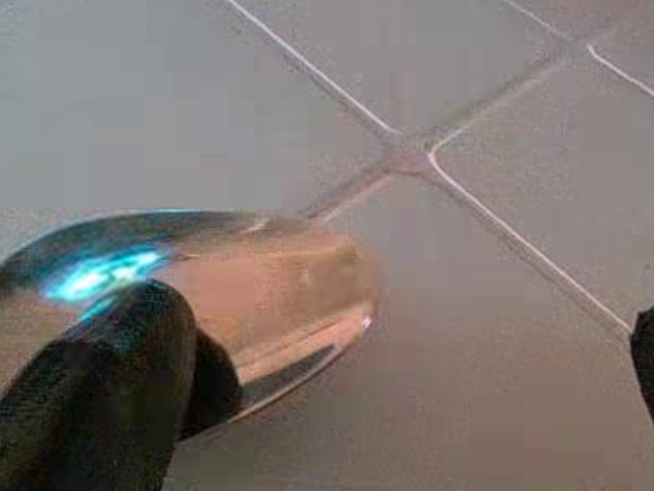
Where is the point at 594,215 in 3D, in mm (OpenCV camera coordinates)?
(75, -8, 186)

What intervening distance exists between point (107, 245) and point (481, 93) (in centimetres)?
14.4

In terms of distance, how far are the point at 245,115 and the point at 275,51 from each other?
36 millimetres

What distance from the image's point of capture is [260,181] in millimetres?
166

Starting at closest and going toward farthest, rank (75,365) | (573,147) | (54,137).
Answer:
(75,365)
(54,137)
(573,147)

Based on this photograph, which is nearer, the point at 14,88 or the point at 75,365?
the point at 75,365

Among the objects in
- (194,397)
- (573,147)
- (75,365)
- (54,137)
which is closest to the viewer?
(75,365)

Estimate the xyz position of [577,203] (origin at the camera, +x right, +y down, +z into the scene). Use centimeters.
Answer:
(7.1, -1.2, 18.9)

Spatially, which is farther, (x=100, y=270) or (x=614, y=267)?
(x=614, y=267)

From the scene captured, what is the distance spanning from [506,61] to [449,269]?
111 mm

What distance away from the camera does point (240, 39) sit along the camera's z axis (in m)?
0.213

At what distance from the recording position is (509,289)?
0.159 metres

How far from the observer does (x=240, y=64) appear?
203 millimetres

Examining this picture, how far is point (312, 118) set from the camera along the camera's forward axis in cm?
19.0

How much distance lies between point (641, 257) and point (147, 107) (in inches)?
5.34

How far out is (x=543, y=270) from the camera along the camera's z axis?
0.545ft

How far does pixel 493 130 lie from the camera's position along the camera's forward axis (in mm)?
207

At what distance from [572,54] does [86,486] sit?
0.791 feet

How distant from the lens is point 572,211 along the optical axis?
186 millimetres

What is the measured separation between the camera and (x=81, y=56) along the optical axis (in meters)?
0.193

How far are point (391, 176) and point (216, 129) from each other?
47 millimetres

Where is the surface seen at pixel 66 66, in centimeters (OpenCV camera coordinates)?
(-6.9, -4.8, 18.8)

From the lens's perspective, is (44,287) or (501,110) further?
(501,110)
